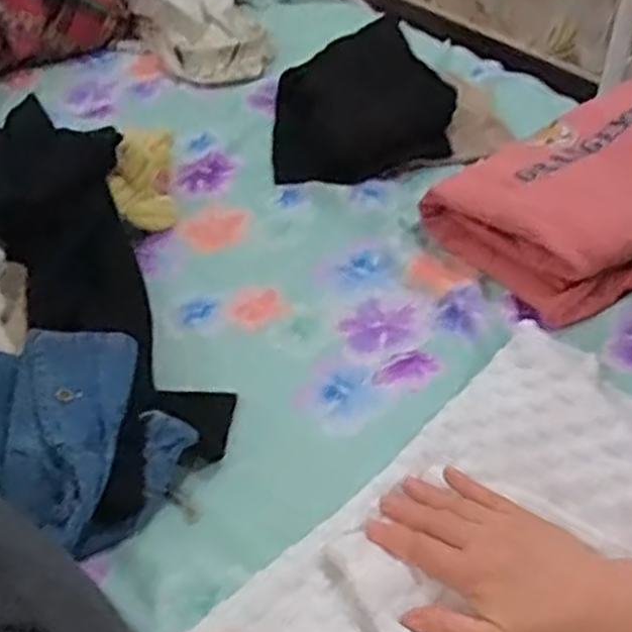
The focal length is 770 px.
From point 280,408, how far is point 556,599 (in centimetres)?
27.0

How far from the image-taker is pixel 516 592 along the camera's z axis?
436mm

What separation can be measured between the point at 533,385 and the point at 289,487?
19.6 centimetres

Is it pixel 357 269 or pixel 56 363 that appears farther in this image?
pixel 357 269

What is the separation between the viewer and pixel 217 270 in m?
0.765

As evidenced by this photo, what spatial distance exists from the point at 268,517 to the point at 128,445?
119mm

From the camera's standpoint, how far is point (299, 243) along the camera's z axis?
31.07 inches

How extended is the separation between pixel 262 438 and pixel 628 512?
0.888 feet

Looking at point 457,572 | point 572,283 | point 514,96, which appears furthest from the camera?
point 514,96

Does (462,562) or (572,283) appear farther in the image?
(572,283)

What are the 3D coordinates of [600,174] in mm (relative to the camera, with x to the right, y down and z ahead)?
(263, -130, 712)

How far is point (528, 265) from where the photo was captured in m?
0.690

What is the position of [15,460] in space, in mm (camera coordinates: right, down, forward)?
(-199, 97, 511)

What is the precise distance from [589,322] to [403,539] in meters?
0.276

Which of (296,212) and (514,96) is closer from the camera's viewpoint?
(296,212)

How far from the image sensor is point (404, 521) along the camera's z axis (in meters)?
0.511

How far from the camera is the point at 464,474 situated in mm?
523

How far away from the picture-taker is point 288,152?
85.6cm

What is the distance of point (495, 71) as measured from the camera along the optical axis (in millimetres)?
1020

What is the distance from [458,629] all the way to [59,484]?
0.275 metres

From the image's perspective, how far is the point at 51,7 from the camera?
1080mm

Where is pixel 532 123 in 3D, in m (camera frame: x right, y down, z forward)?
(0.282, -0.248, 1.010)

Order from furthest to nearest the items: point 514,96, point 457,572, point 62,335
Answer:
1. point 514,96
2. point 62,335
3. point 457,572
